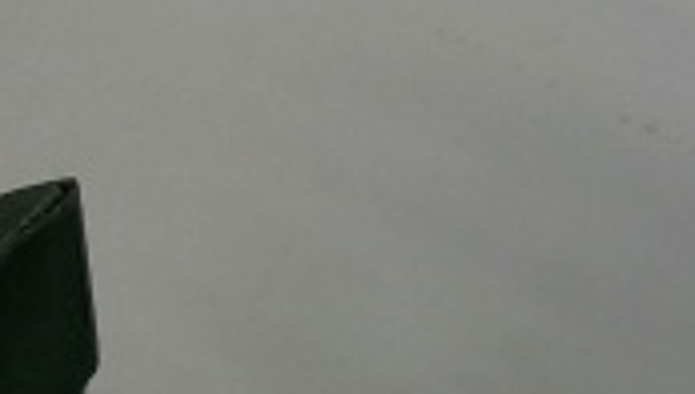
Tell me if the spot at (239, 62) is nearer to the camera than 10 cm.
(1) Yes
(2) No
2
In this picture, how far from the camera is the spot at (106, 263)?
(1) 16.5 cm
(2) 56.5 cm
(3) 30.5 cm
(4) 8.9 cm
1
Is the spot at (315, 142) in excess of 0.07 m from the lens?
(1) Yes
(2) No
1
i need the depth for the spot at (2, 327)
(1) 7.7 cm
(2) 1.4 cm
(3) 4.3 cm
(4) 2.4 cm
1
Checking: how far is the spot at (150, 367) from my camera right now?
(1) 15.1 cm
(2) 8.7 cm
1
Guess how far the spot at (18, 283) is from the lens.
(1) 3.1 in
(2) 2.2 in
1
